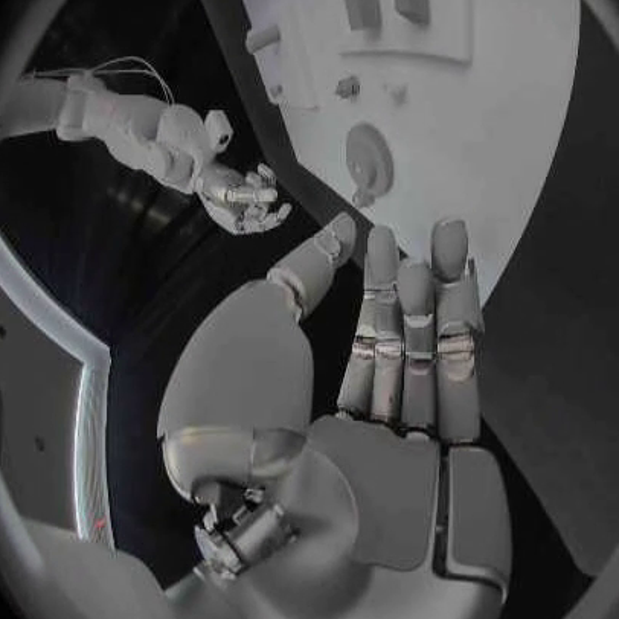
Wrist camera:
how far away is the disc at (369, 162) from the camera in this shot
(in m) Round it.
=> 0.16 metres
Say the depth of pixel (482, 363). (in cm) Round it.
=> 18 centimetres
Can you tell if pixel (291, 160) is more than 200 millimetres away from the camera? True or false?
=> True
